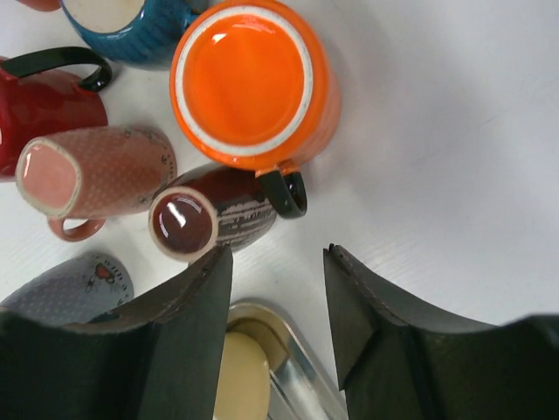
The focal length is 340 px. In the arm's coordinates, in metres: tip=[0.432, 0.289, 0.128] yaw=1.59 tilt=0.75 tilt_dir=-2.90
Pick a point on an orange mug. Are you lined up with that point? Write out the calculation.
Orange mug: at (257, 98)
Where the gripper would land if it went straight down: (308, 215)
Offset right in the picture ≈ -0.015 m
Offset up in the picture ≈ 0.070 m
Picture right, in the arm's axes = (cos(yaw), sin(yaw)) = (cos(1.59), sin(1.59)) = (-0.019, 1.000)
Picture up, in the arm's axes = (-sin(yaw), cos(yaw)) = (-1.000, -0.019)
Move = offset right · picture right + offset up · picture up = -0.015 · (-0.019, 1.000) + 0.070 · (-1.000, -0.019) = (-0.070, -0.016) m
New position = tip + move = (0.432, 0.289) + (-0.070, -0.016) = (0.362, 0.273) m
Length of the move = √((-0.070)² + (-0.016)²) = 0.072 m
Lined up (within 0.02 m)? 0.072 ≥ 0.02, so no
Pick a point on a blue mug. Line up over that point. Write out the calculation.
Blue mug: at (136, 32)
Where the gripper would land if it went straight down: (308, 215)
Offset right in the picture ≈ -0.095 m
Offset up in the picture ≈ 0.115 m
Picture right, in the arm's axes = (cos(yaw), sin(yaw)) = (cos(1.59), sin(1.59)) = (-0.019, 1.000)
Picture up, in the arm's axes = (-sin(yaw), cos(yaw)) = (-1.000, -0.019)
Move = offset right · picture right + offset up · picture up = -0.095 · (-0.019, 1.000) + 0.115 · (-1.000, -0.019) = (-0.113, -0.097) m
New position = tip + move = (0.432, 0.289) + (-0.113, -0.097) = (0.319, 0.192) m
Length of the move = √((-0.113)² + (-0.097)²) = 0.149 m
Lined up before the move (within 0.02 m)? 0.149 ≥ 0.02, so no
